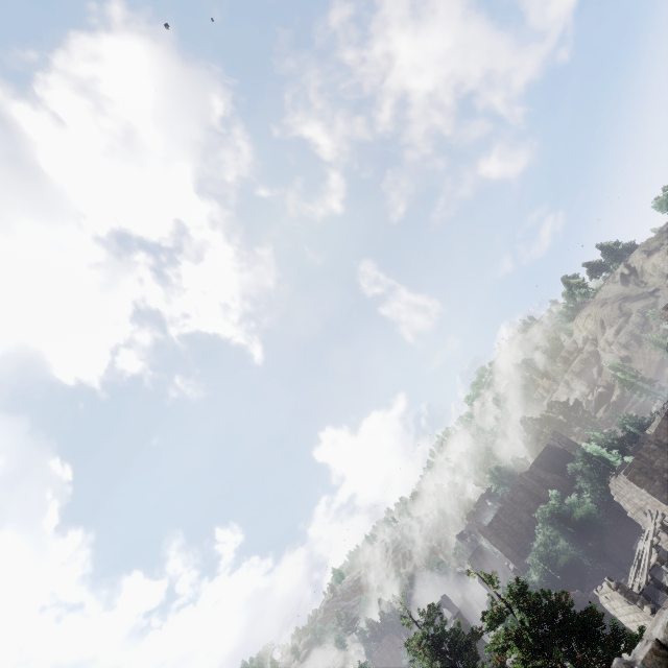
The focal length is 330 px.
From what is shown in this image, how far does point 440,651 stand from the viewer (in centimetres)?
1842

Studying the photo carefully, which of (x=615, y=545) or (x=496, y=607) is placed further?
(x=615, y=545)

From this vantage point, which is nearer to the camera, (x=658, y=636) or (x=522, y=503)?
(x=658, y=636)

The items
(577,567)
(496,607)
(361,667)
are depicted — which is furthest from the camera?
(577,567)

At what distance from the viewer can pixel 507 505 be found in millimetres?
47188

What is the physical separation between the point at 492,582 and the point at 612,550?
44.2 metres

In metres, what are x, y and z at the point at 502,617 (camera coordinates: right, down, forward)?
(6.06, 10.19, 12.01)

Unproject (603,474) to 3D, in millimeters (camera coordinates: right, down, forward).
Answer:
(31782, 16537, 39344)

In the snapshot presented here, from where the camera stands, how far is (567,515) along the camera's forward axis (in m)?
37.8

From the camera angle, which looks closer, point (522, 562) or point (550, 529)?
point (550, 529)

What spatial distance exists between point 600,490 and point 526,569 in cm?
1439

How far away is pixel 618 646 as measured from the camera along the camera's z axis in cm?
1099

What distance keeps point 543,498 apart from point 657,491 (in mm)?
23148

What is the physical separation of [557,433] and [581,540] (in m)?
20.3

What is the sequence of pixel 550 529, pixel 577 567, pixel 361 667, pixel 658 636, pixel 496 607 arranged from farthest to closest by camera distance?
pixel 550 529 > pixel 577 567 > pixel 361 667 > pixel 496 607 > pixel 658 636

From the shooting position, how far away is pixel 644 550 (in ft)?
76.0

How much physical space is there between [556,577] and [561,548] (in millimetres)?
2845

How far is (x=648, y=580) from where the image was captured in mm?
20766

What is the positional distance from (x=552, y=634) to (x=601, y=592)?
15.4 metres

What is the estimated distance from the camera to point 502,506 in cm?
4762

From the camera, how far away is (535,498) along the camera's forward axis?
46812mm

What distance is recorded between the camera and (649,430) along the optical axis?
35031mm

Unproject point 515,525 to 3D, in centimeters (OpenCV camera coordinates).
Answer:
(2497, 2641, 4606)
